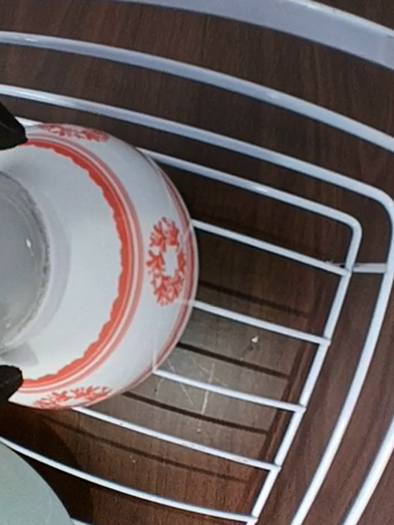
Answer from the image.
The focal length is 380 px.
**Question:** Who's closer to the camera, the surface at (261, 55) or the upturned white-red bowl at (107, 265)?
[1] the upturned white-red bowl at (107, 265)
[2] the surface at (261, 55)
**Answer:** 1

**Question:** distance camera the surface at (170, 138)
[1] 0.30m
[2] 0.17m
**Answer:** 2

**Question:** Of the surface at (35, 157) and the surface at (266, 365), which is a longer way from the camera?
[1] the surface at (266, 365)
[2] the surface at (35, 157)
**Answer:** 1

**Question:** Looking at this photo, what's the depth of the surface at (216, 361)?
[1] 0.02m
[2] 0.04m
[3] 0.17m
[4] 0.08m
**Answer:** 3

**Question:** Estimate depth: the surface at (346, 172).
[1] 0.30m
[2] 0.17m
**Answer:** 2

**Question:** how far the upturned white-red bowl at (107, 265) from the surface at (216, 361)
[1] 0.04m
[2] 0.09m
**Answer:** 2

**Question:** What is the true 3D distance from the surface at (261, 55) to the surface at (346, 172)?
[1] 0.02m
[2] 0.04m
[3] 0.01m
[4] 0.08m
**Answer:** 4

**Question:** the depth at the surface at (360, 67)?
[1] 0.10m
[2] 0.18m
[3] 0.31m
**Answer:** 2

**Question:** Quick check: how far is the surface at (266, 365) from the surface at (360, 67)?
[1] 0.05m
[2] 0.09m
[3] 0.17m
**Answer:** 3

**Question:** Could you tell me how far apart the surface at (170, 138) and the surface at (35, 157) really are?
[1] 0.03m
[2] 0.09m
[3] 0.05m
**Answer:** 2

